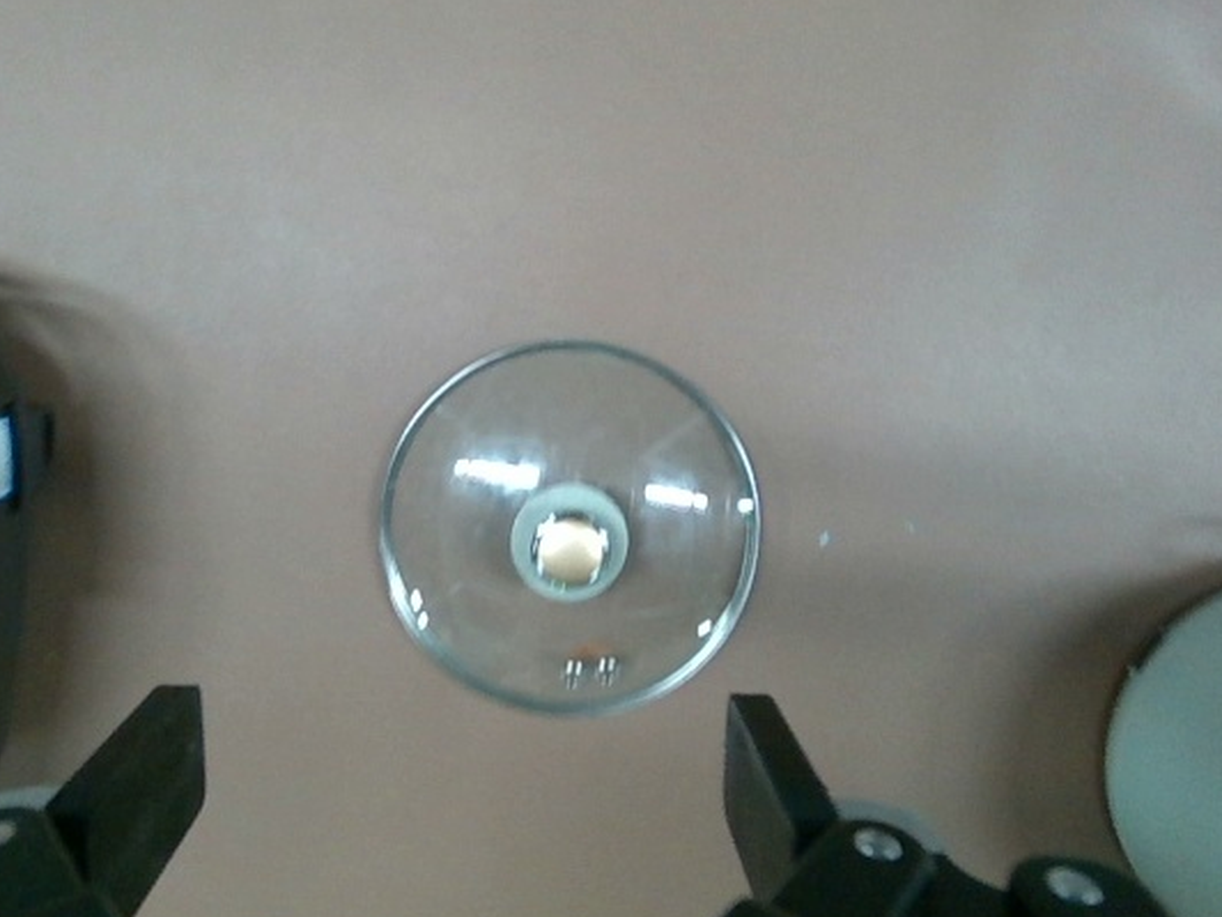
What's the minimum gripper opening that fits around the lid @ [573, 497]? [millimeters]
around 241 millimeters
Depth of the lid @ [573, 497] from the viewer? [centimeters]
around 53.5 centimeters
